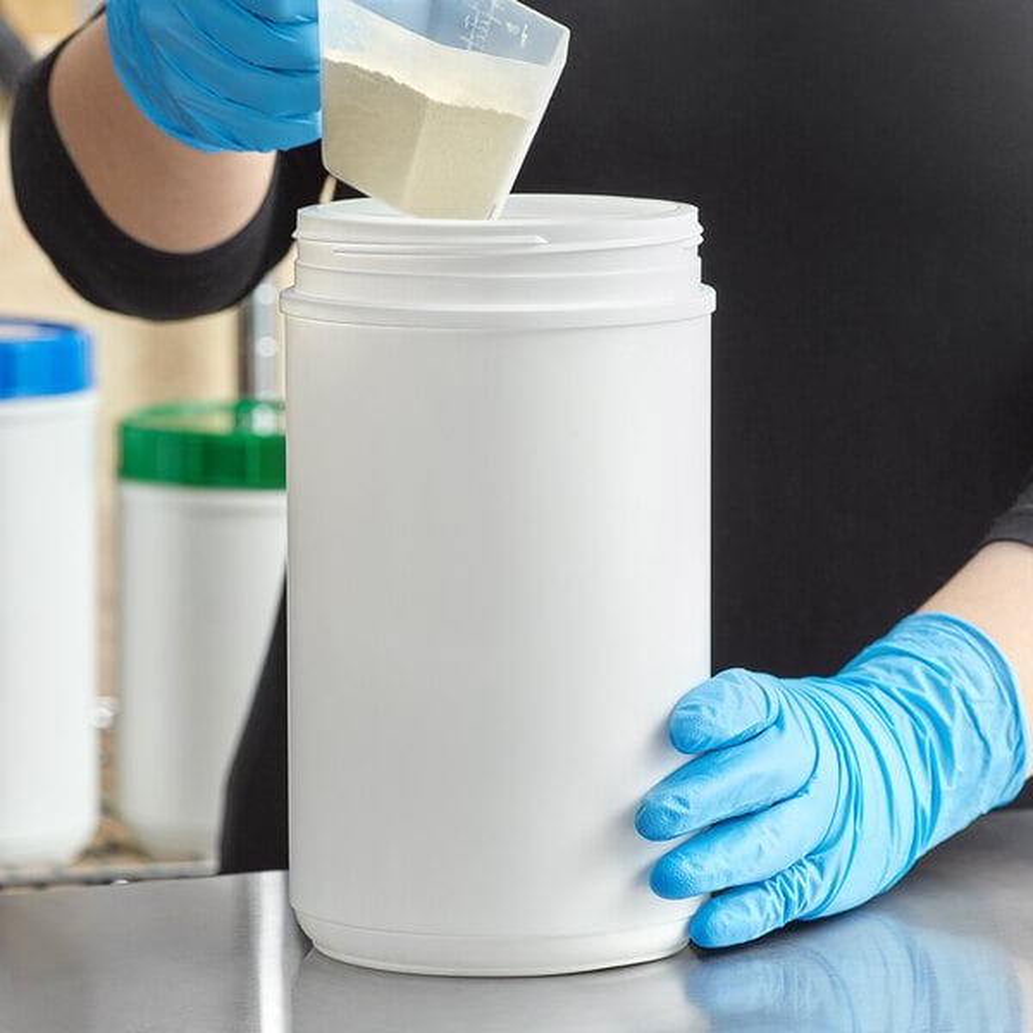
Report the longest visible dimension of the white plastic canister located at [489, 575].
Answer:
0.203 m.
Give me the width of the white plastic canister located at [489, 575], please.
Answer:
0.109 m.
